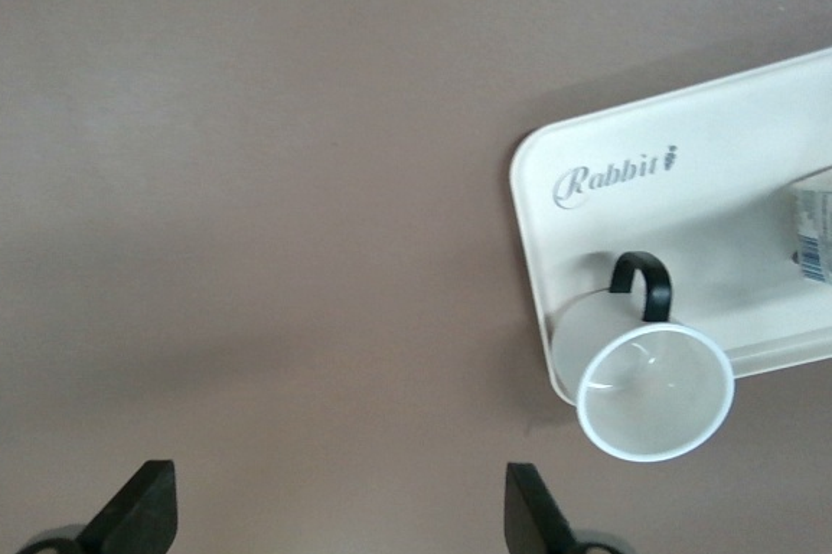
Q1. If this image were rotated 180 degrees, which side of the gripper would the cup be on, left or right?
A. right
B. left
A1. B

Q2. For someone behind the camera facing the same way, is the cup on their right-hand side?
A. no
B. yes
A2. B

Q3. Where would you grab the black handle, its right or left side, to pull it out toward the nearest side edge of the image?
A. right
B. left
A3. A

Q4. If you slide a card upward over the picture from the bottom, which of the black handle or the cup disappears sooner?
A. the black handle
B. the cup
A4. B

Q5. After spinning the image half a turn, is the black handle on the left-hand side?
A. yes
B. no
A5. A

